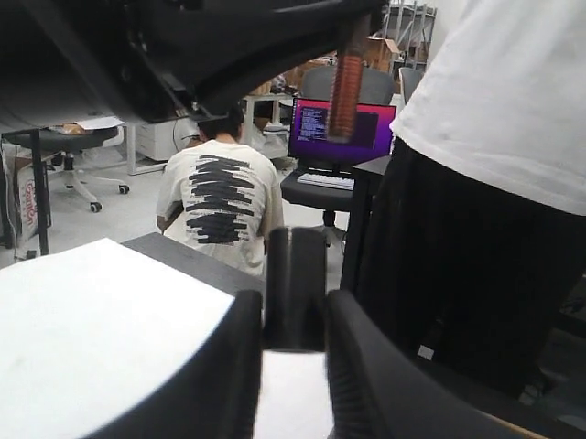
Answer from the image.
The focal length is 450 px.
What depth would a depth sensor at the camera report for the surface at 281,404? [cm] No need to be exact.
43 cm

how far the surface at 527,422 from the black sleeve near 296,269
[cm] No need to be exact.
44 cm

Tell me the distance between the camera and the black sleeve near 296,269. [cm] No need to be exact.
12 cm

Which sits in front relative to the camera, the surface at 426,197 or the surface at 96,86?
the surface at 96,86

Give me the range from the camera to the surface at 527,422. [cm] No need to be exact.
44 cm

